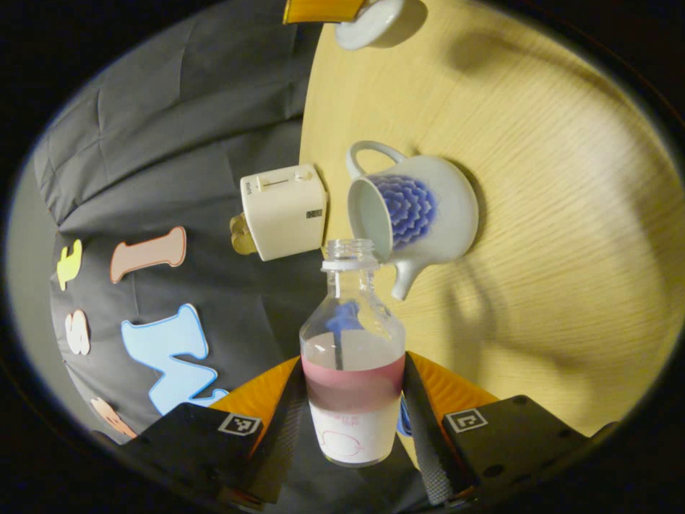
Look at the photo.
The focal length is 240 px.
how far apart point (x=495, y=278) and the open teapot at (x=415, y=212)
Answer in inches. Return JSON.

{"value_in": 3.2}

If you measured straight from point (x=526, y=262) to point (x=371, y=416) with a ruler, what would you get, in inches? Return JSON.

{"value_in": 5.3}

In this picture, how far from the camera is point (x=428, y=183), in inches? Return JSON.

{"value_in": 4.6}

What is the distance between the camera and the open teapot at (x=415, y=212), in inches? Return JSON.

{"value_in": 4.4}

